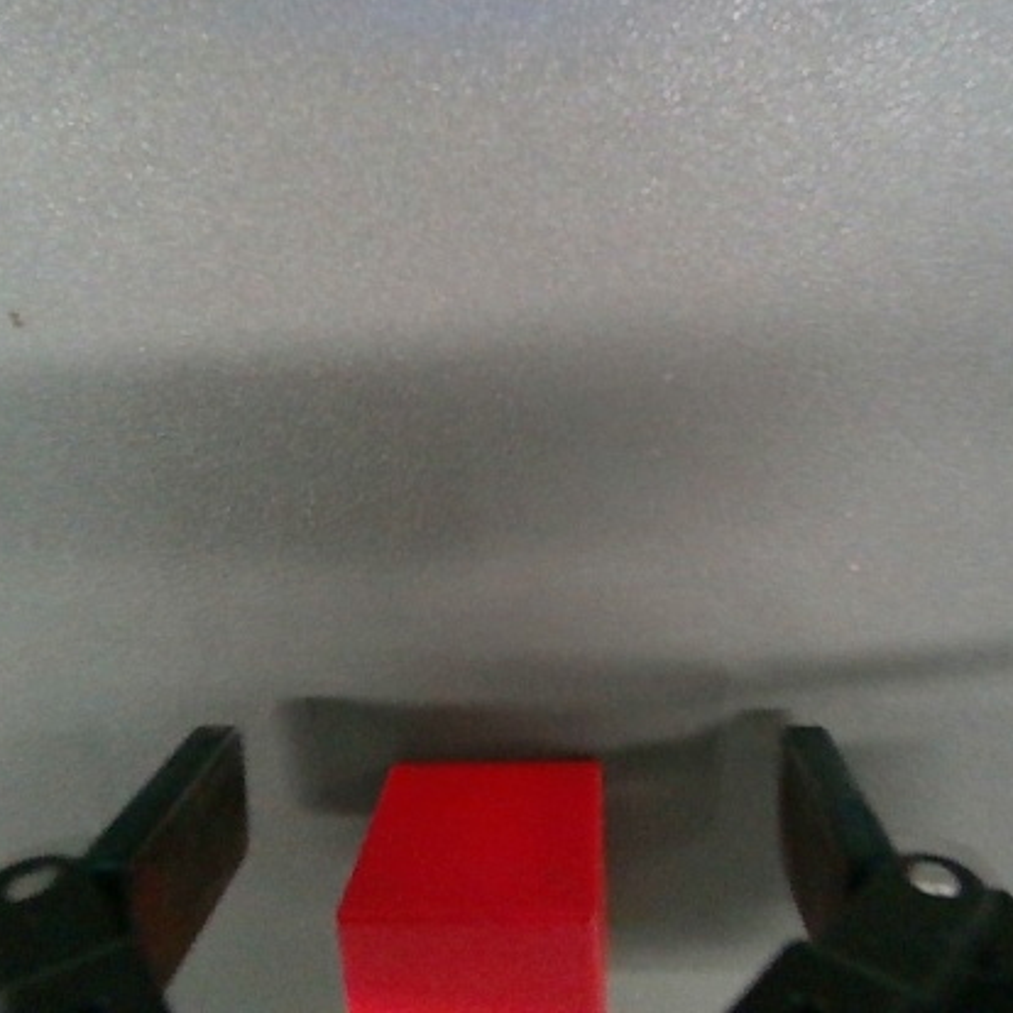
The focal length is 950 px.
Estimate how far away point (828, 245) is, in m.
0.135
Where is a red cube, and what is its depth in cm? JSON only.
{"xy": [475, 904], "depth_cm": 12.4}
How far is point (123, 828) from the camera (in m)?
0.119
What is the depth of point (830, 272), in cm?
13.6
